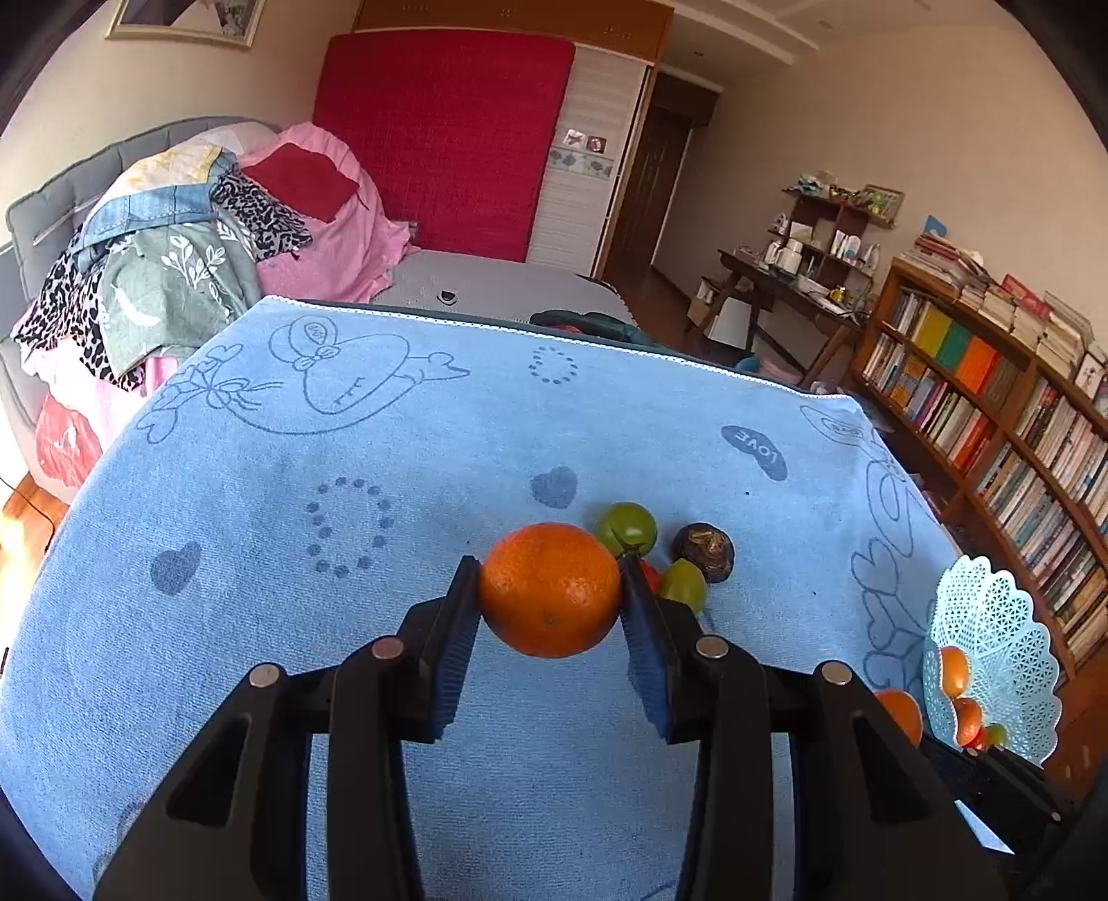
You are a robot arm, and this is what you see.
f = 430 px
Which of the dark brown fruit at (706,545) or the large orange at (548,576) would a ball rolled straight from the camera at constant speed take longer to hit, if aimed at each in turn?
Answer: the dark brown fruit
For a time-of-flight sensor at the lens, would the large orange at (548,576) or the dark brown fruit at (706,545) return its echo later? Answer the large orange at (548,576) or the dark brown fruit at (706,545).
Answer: the dark brown fruit
